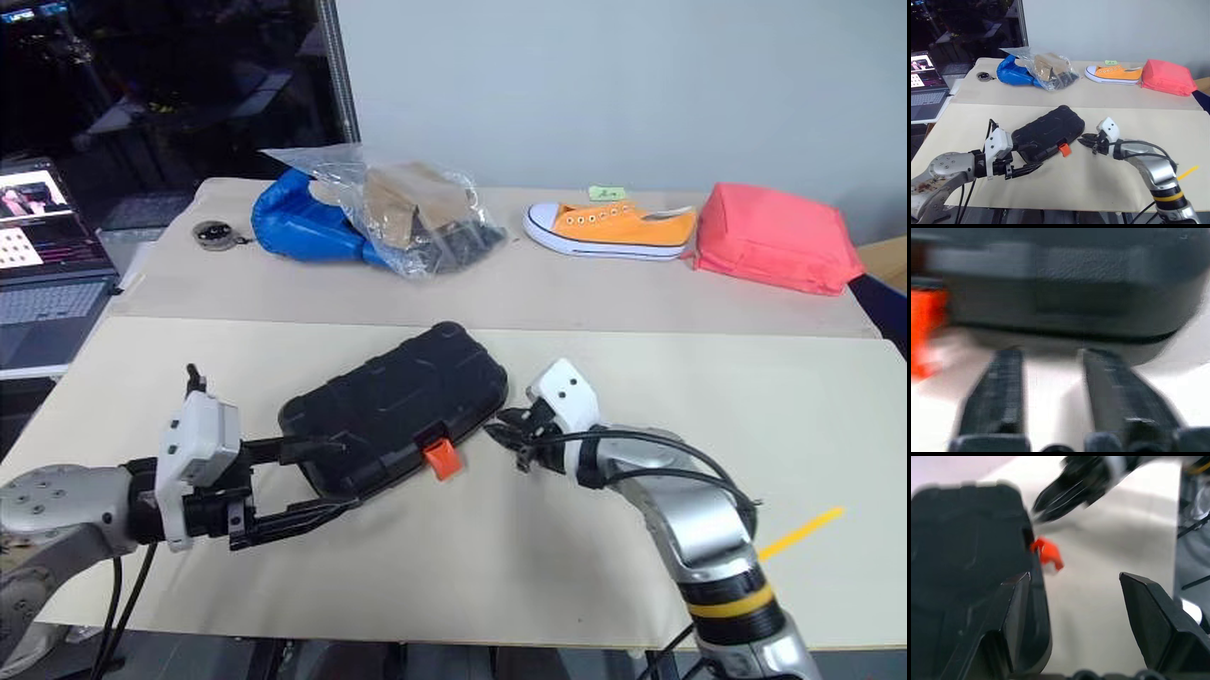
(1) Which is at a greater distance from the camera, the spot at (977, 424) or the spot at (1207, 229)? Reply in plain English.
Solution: The spot at (1207, 229) sits farther back.
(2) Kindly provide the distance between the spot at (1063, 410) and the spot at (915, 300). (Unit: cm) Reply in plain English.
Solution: Estimated: 7.1 cm.
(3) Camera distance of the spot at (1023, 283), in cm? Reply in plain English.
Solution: I'd estimate 10.1 cm.
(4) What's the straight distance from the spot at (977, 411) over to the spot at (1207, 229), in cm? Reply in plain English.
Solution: Looks like 10.9 cm.
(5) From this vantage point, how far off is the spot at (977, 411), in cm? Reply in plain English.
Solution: It's roughly 6.5 cm from the lens.
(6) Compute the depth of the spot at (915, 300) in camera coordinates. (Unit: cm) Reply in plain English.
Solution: The spot at (915, 300) sits about 10.1 cm away.
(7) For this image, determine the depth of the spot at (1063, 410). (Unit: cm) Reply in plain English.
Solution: Maybe 11.8 cm.
